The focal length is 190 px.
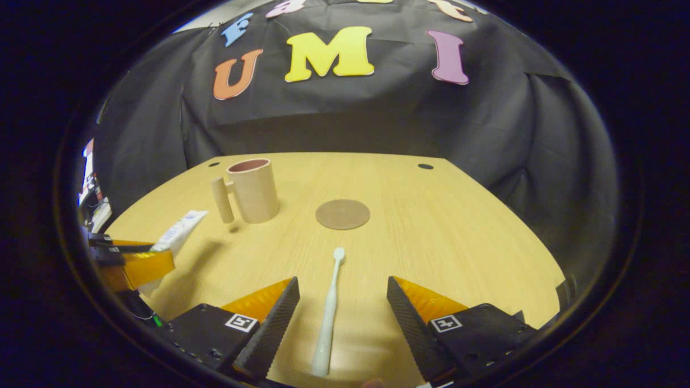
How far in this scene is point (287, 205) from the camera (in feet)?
1.059

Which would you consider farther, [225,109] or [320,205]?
[225,109]

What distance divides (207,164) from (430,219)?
0.935 meters

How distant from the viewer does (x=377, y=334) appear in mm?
109

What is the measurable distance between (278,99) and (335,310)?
2.670ft

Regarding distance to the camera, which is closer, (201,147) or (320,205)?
(320,205)

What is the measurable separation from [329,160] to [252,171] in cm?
38.7

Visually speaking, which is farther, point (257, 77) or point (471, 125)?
point (257, 77)

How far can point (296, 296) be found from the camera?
0.400 ft

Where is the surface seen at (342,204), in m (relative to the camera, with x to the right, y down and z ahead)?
(-0.004, 0.021, 0.323)

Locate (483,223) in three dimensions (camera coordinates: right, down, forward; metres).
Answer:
(0.249, 0.058, 0.251)

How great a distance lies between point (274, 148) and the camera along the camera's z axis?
73.4cm

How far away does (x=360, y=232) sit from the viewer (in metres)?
0.249

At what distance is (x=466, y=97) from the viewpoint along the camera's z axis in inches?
18.41

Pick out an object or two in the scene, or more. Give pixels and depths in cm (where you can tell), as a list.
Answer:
- white toothbrush (329,307): 13.3 cm
- round brown coaster (342,214): 29.3 cm
- tube (179,230)
- cup (253,190): 24.8 cm

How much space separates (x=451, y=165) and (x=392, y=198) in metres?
0.387

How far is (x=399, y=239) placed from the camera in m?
0.232

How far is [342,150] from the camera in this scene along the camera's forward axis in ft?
2.281
